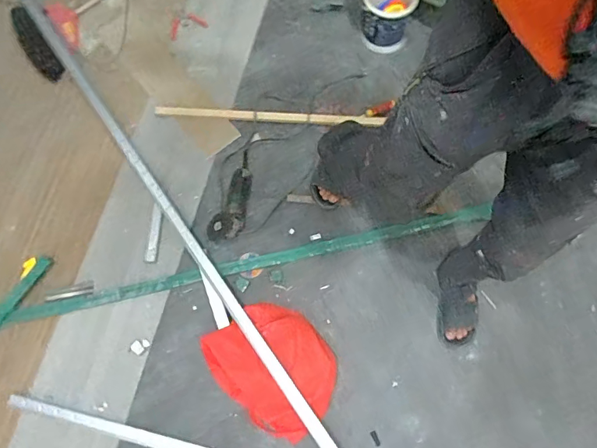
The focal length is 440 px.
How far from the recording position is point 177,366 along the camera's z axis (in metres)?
1.354

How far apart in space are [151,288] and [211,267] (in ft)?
0.677

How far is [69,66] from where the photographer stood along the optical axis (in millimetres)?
1734

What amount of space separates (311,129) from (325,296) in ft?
1.992

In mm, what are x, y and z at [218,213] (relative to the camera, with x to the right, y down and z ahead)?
(-268, -34, 1491)

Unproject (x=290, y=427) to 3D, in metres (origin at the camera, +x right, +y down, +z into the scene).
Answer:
(-0.021, 0.588, 1.237)

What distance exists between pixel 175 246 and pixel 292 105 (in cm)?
66.2

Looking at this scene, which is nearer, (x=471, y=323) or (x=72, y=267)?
(x=471, y=323)

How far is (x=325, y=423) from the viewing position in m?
1.261

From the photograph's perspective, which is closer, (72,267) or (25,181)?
(72,267)

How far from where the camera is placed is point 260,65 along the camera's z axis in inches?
68.22

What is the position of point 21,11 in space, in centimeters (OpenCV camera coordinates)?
(-104.0, -79.5, 175.5)

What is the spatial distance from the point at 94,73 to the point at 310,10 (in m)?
0.872

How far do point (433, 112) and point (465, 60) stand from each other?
0.081 m

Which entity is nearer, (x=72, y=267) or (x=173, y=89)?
(x=72, y=267)

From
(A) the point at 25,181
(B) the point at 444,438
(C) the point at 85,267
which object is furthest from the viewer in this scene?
(A) the point at 25,181

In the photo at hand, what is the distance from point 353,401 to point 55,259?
1.075 m

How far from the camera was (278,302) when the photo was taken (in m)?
1.386

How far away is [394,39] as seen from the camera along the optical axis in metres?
1.655

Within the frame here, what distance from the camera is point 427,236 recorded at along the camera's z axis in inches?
56.75

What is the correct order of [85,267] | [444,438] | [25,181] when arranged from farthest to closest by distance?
[25,181]
[85,267]
[444,438]

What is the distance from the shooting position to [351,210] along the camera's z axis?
4.869 feet

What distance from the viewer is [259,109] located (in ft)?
5.372
